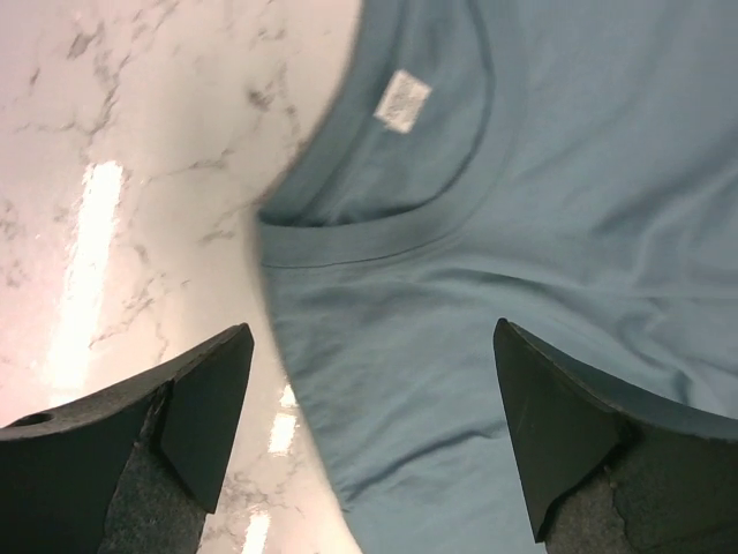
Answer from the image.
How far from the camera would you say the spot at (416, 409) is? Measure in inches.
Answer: 11.1 inches
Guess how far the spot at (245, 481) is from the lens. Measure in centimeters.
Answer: 25.1 centimeters
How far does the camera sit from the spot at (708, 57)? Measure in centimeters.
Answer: 31.6 centimeters
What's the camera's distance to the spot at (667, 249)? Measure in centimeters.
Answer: 34.1 centimeters
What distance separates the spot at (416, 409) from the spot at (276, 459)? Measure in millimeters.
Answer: 89 millimeters
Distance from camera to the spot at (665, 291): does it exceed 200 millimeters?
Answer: yes
